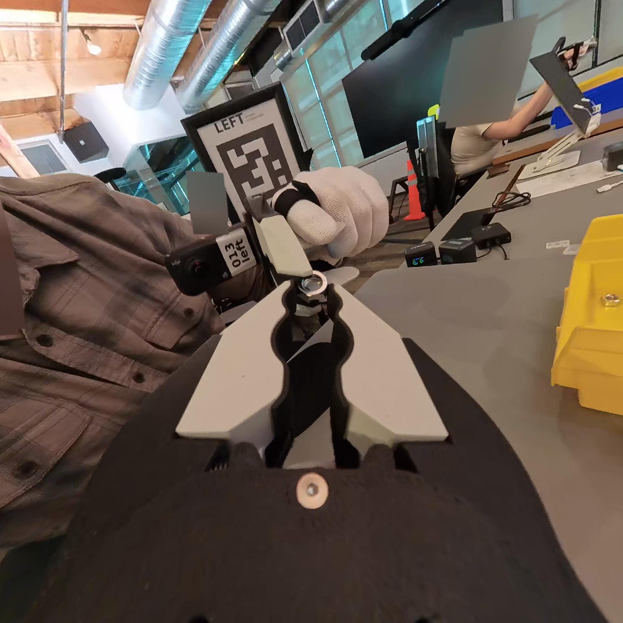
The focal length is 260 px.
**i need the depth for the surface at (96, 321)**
0.29 m or so.

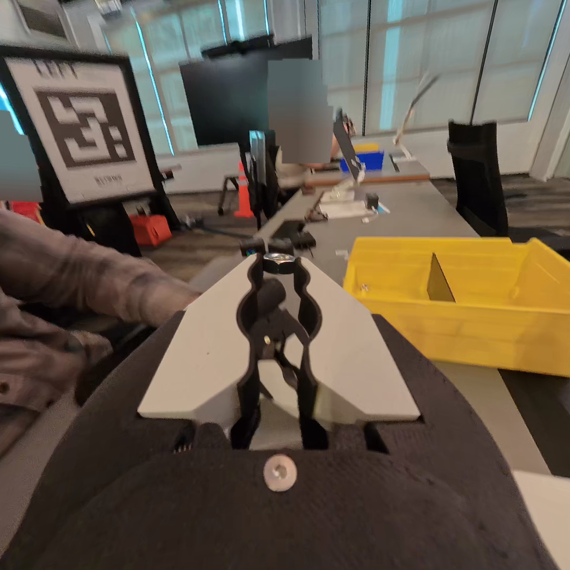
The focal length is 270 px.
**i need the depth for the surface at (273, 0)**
3.80 m or so.

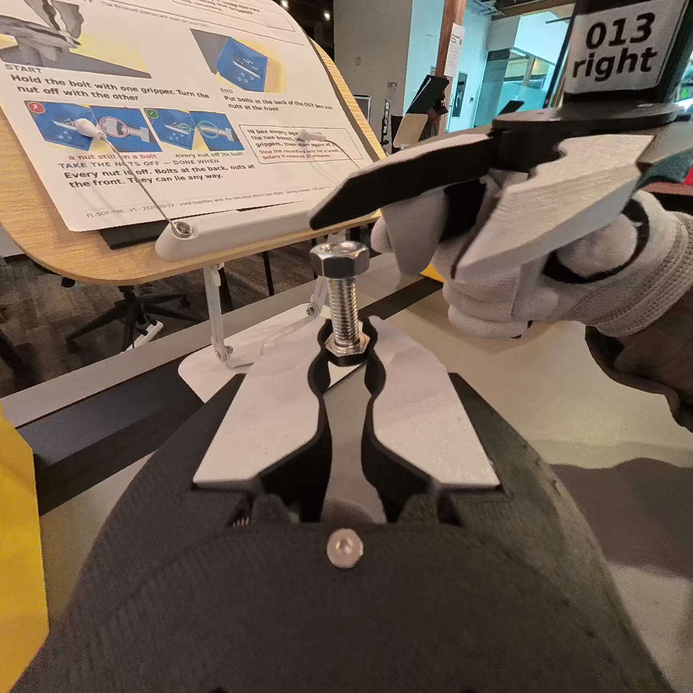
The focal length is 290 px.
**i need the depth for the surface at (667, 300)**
0.17 m or so.

